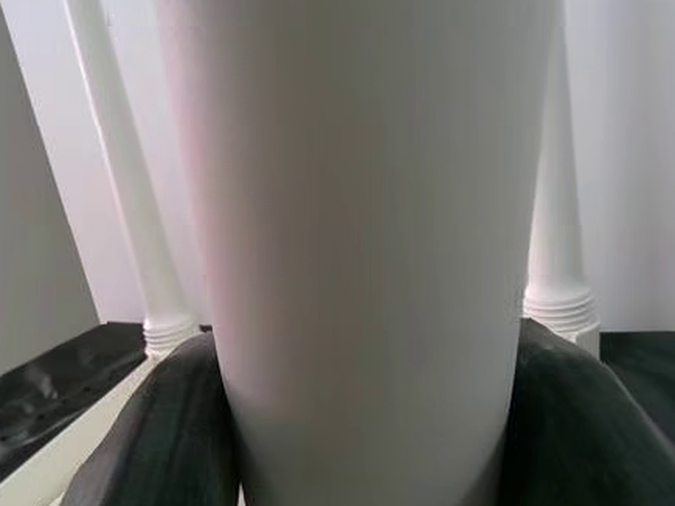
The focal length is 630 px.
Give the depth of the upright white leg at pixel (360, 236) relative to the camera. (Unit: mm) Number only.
58

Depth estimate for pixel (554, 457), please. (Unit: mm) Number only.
64

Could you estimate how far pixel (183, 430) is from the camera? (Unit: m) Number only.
0.064

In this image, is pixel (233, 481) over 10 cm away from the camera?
Nope

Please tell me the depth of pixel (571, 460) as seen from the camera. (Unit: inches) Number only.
2.4

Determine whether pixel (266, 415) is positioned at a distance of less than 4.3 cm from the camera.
Nope

